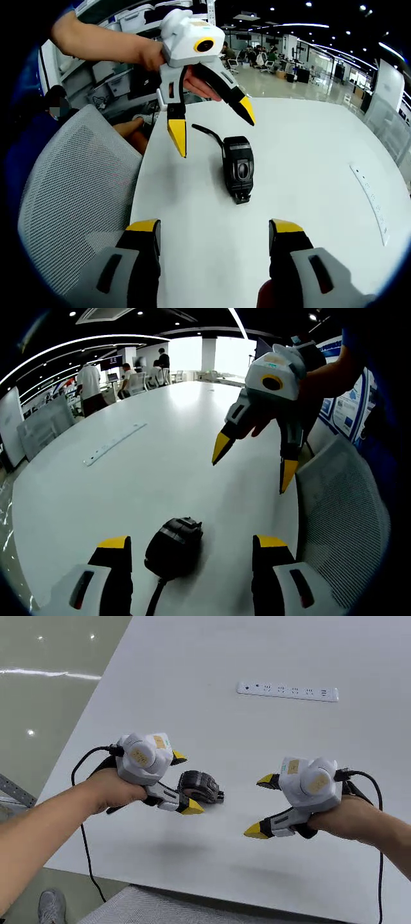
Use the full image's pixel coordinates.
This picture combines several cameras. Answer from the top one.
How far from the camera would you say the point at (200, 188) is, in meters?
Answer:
0.251 meters
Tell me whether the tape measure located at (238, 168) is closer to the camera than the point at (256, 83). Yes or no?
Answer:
yes
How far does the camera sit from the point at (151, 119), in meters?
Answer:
0.891 meters
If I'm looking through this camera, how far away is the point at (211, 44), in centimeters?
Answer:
12.5 centimeters
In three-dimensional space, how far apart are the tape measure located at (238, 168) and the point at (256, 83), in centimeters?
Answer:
369.2 centimeters
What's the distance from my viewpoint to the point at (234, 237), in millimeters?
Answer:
183 millimeters
